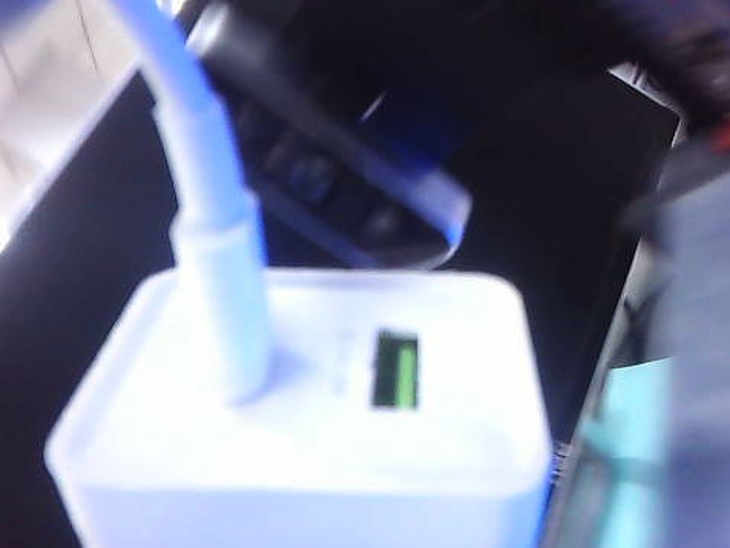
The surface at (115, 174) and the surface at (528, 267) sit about 23.7 centimetres from each other.
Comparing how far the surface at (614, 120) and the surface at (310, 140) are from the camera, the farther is the surface at (614, 120).
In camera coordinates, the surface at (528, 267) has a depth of 41.7 centimetres.
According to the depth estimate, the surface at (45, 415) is 32.6 centimetres from the camera.
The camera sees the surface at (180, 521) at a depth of 6.2 centimetres.
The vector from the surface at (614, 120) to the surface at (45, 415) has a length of 37.9 centimetres.
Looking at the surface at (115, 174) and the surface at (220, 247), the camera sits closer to the surface at (220, 247).
